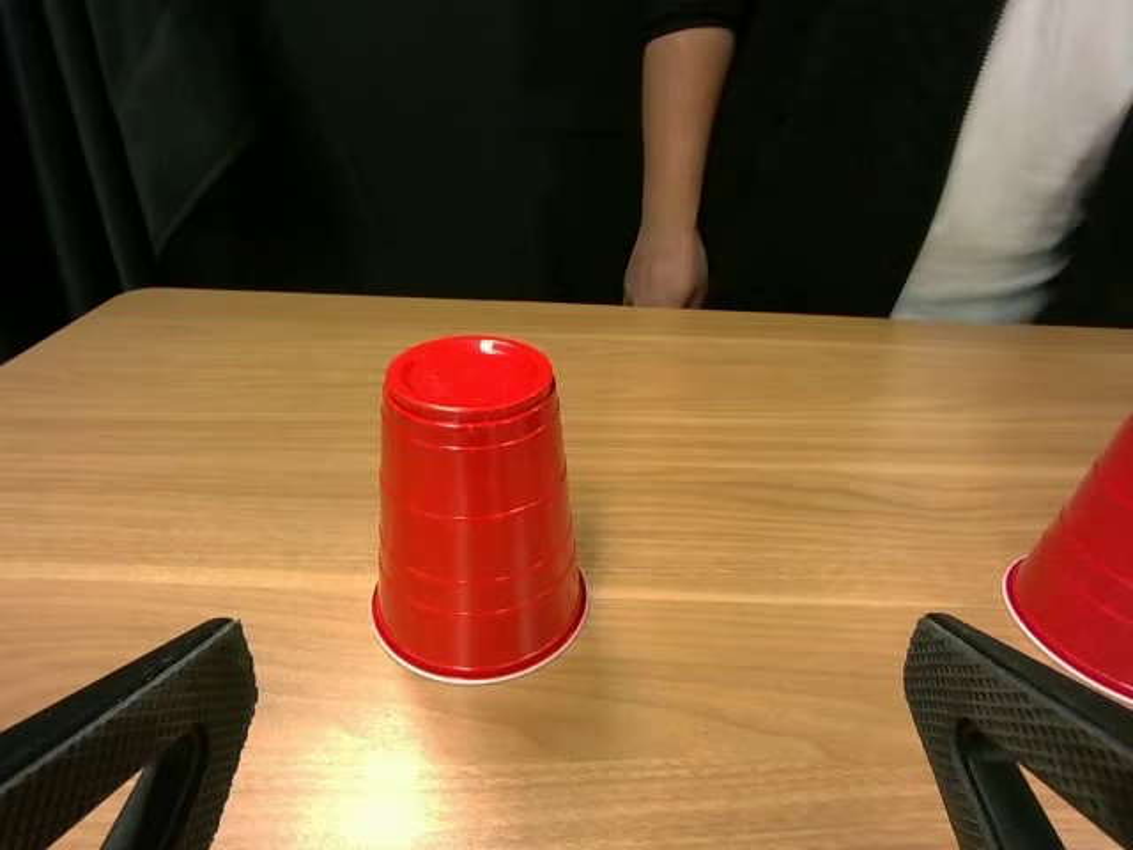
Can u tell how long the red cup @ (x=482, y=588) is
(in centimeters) 13.4 centimeters
